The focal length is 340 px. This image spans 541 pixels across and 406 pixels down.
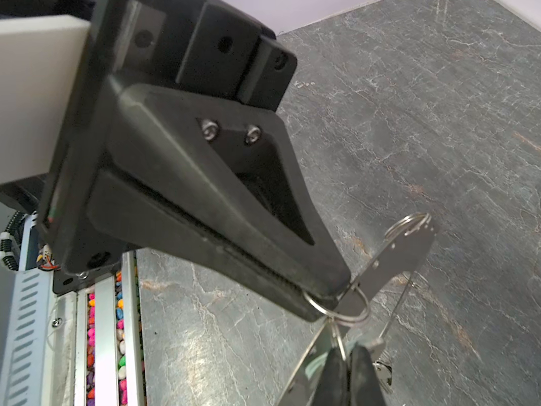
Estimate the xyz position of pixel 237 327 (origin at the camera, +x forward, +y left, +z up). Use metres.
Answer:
(0.381, 0.029, -0.119)

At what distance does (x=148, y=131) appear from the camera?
106 millimetres

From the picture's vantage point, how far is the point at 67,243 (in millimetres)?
134

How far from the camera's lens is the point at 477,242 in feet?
1.138

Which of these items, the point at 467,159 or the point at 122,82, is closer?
the point at 122,82

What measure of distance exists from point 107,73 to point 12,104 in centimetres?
2.5

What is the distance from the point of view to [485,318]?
30.9 cm

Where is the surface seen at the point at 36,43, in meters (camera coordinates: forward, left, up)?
(0.111, 0.064, 0.043)

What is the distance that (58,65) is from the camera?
118mm

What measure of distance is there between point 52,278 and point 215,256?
16.83 inches

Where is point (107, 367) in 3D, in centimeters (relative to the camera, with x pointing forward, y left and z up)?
(40.4, 15.6, -15.2)

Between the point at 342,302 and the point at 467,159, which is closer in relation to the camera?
the point at 342,302

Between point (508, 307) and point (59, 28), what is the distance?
385 millimetres

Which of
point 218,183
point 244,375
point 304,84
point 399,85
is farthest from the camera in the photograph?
point 304,84

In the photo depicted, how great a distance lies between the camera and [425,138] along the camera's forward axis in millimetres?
437

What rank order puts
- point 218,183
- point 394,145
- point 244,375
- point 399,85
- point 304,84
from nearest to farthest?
point 218,183, point 244,375, point 394,145, point 399,85, point 304,84

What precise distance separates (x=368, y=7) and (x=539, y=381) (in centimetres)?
64.3

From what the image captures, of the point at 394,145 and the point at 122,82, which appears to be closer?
the point at 122,82

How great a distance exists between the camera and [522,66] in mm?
460

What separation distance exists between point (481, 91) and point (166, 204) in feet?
1.691

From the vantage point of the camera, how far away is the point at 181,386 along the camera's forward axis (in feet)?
1.210

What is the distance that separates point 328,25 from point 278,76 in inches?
22.59

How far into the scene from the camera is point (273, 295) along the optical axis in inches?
4.23
